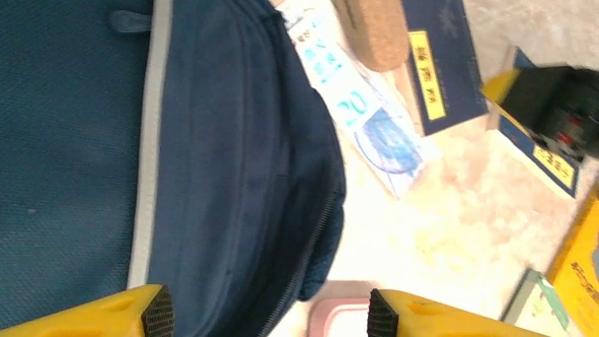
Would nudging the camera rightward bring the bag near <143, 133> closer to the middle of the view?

no

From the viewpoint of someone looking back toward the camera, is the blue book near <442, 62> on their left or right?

left

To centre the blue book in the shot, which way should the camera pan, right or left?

right

